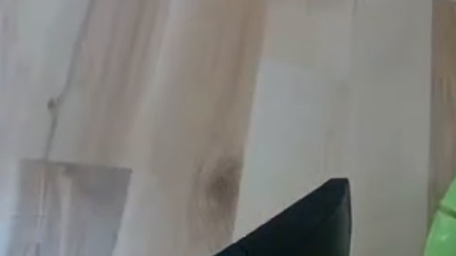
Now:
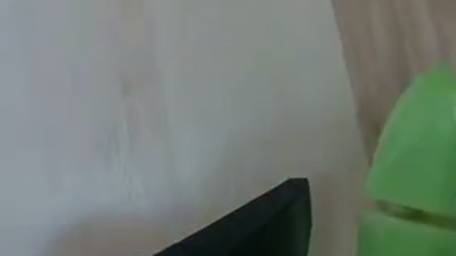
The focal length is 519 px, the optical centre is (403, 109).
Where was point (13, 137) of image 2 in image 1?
[274, 137]
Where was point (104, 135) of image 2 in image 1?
[313, 149]
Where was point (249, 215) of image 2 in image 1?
on the gripper
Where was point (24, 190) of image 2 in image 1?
[272, 162]
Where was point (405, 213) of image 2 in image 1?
[454, 215]
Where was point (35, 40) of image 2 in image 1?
[296, 97]
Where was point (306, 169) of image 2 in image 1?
[398, 196]
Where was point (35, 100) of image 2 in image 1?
[288, 124]
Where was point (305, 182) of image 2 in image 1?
on the gripper
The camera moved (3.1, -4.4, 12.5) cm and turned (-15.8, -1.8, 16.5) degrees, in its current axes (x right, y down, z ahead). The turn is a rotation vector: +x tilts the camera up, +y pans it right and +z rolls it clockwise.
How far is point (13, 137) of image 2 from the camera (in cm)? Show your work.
Match in image 1: (274, 137)
Lens distortion: too large to triangulate
Depth ≈ 11.4 cm
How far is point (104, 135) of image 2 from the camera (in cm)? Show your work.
Match in image 1: (313, 149)
Lens distortion: small
With the camera's turn undone = (313, 149) rotated by (15.8, 1.8, -16.5) degrees = (323, 29)
Shift in x = 323 − 104 = 219 px
Pixels from centre = 323 − 403 = -80 px
Depth = (focal length × move right − pixels from centre × move ahead) ÷ shift = (519 × 3.1 − (-80) × 12.5) ÷ 219 = (1608.9 − (-1000)) ÷ 219 = 2608.9 ÷ 219 = 11.9 cm
